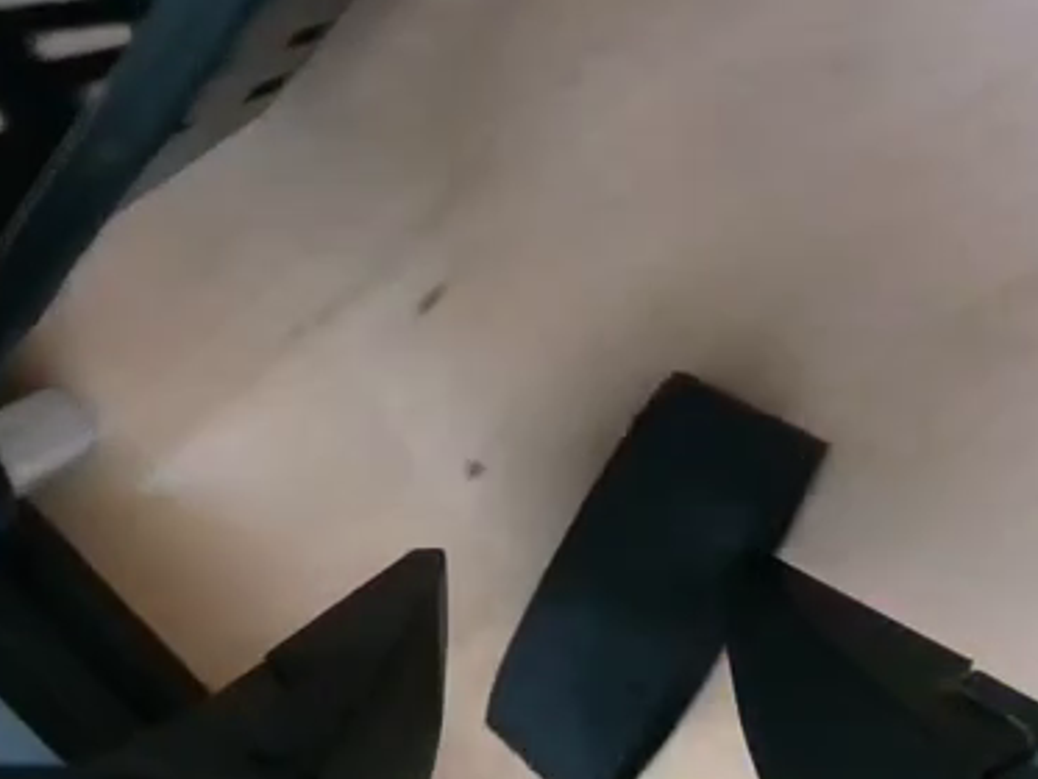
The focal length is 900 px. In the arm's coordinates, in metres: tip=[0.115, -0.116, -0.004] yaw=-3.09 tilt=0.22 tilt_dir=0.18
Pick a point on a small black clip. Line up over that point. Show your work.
Small black clip: pixel (647, 593)
Where the gripper would land: (592, 560)
Gap right in the picture ≈ 0.008 m
Gap up in the picture ≈ -0.003 m
Picture right, in the arm's axes = (cos(yaw), sin(yaw)) = (cos(-3.09), sin(-3.09)) = (-0.999, -0.052)
Picture up, in the arm's axes = (-sin(yaw), cos(yaw)) = (0.052, -0.999)
Move = gap right × picture right + gap up × picture up = 0.008 × (-0.999, -0.052) + (-0.003) × (0.052, -0.999) = (-0.008, 0.003) m
Goal = tip + move = (0.115, -0.116) + (-0.008, 0.003) = (0.107, -0.113) m
Length of the move = √((-0.008)² + 0.003²) = 0.009 m
Already lined up (within 0.02 m)? 0.009 < 0.02, so yes
